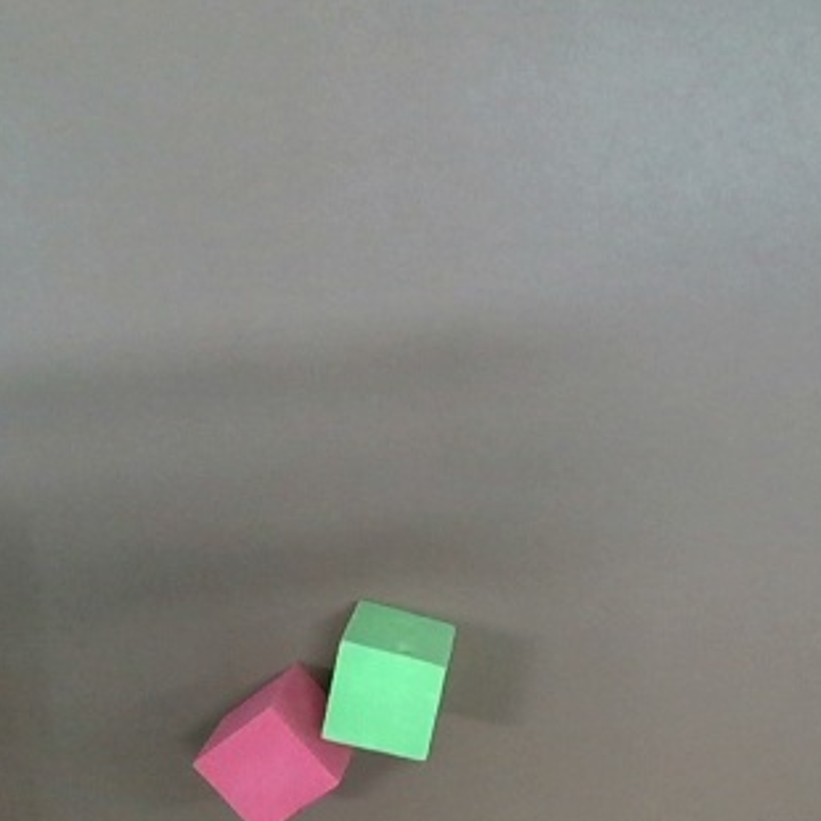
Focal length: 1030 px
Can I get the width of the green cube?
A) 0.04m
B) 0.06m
B
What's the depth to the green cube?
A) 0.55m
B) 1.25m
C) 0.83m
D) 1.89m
A
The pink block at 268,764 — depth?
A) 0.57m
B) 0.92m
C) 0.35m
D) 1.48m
A
